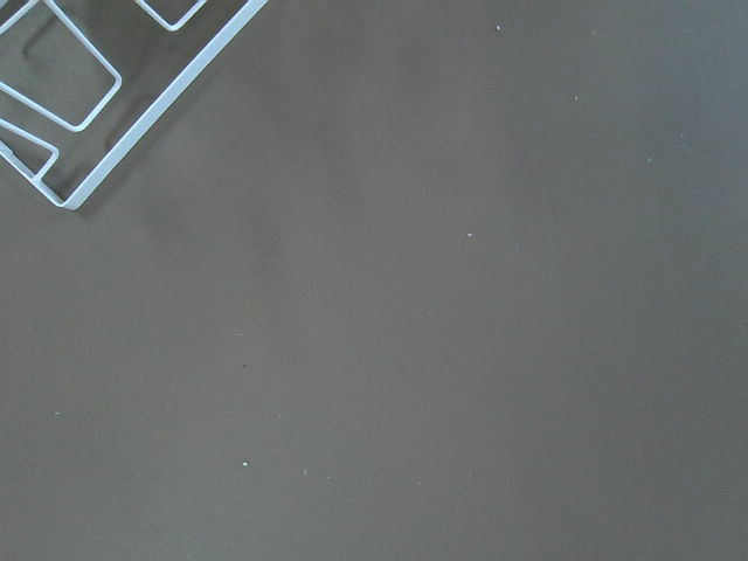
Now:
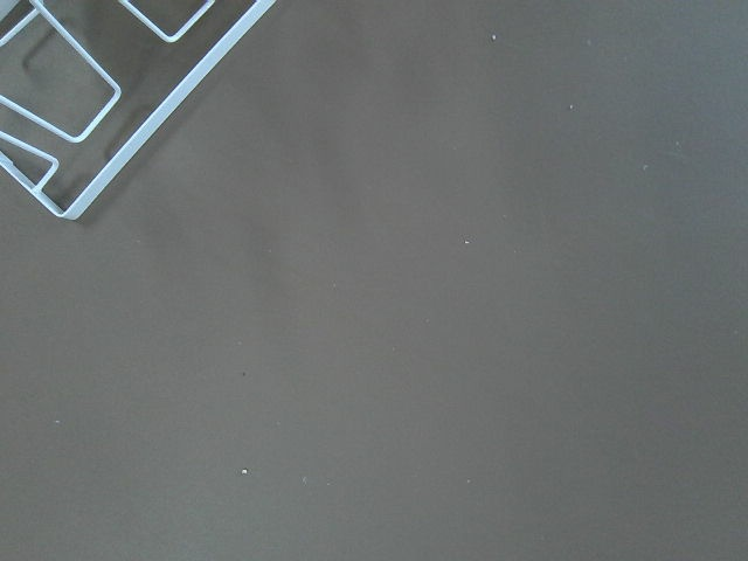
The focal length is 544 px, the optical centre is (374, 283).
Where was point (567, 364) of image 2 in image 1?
[569, 357]
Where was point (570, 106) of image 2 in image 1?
[575, 98]
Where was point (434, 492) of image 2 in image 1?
[435, 485]
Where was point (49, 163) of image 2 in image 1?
[49, 152]
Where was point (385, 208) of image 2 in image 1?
[387, 200]
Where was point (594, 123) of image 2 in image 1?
[598, 115]
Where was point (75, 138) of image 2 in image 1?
[75, 127]
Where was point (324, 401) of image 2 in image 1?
[325, 393]
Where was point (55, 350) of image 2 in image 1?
[54, 340]
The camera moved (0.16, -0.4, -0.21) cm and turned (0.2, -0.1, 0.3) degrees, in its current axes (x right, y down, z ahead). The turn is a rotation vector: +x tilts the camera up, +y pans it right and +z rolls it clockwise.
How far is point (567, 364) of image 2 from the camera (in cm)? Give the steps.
Same point in image 1: (569, 357)
Lens distortion: small
With the camera's turn undone = (569, 357) rotated by (-0.2, 0.1, -0.3) degrees = (571, 358)
Parallax in y = 358 - 364 = -6 px, too small to triangulate
Depth by eye ≈ 34.0 cm
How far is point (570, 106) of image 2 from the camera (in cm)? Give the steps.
Same point in image 1: (575, 98)
Lens distortion: small
With the camera's turn undone = (575, 98) rotated by (-0.2, 0.1, -0.3) degrees = (575, 99)
Parallax in y = 99 - 106 = -7 px, too small to triangulate
Depth by eye ≈ 34.4 cm
